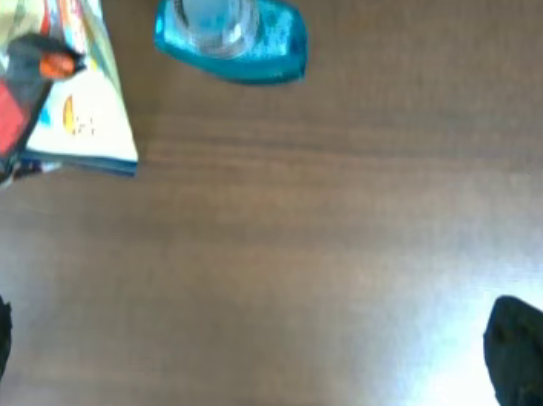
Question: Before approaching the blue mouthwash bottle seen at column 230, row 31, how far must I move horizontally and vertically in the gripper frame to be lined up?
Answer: 6 mm left / 30 mm up

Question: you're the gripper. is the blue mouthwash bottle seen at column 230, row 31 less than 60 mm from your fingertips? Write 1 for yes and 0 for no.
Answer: 0

